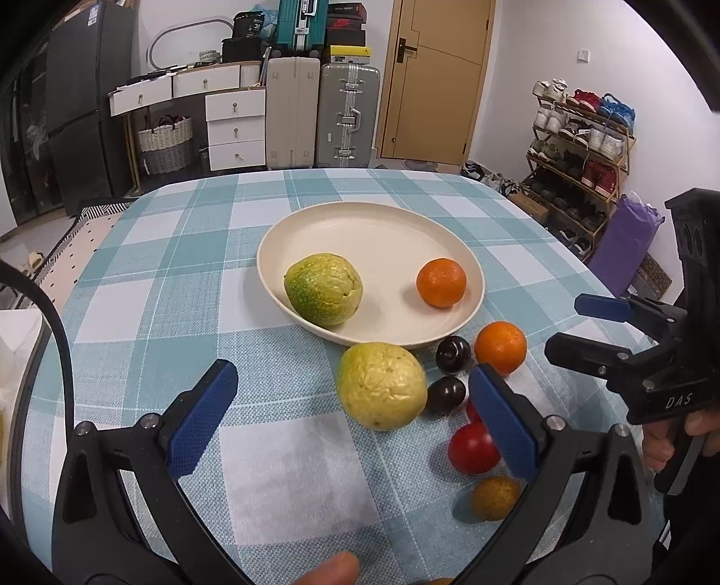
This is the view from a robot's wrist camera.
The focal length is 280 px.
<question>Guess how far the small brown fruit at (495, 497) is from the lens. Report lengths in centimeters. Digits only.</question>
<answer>11.1</answer>
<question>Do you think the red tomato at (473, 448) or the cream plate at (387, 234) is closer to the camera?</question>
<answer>red tomato</answer>
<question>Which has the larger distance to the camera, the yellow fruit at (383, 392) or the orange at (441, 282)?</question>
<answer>orange</answer>
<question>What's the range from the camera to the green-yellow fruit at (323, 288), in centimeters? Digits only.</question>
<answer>19.8</answer>
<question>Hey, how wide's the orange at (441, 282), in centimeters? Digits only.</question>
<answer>4.8</answer>
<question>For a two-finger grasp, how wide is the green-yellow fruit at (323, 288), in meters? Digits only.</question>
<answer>0.056</answer>
